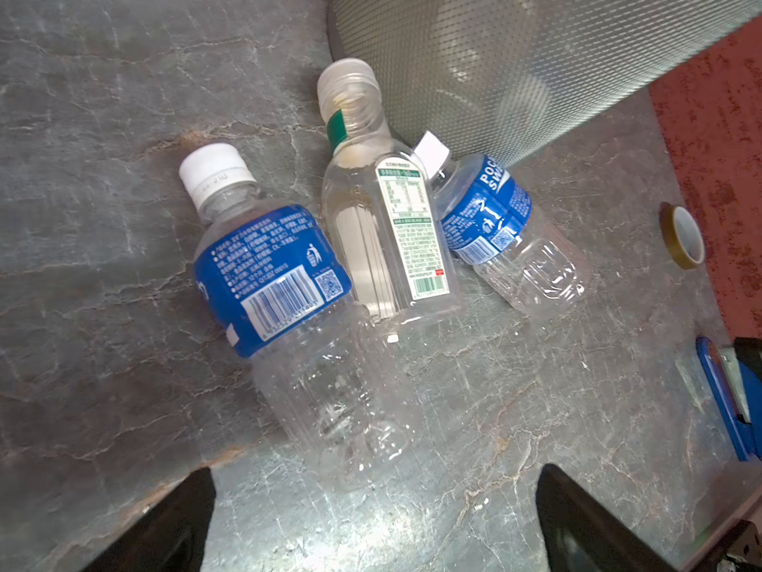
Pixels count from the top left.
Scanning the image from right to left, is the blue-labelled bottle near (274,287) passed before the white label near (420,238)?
no
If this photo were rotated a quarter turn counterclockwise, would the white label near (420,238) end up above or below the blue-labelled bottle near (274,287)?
above
